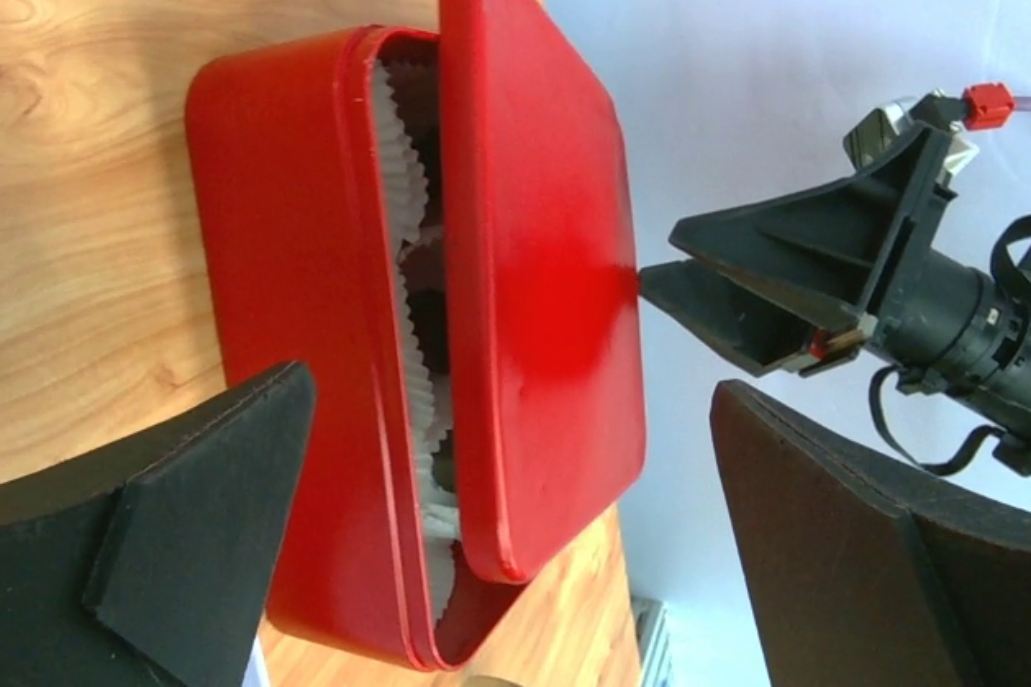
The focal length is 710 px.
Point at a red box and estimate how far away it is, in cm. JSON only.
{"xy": [541, 277], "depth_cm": 22.2}
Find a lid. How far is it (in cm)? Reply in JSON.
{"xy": [536, 194], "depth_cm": 22.0}
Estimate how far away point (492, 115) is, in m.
0.191
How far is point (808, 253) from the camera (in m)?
0.293
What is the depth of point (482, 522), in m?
0.183
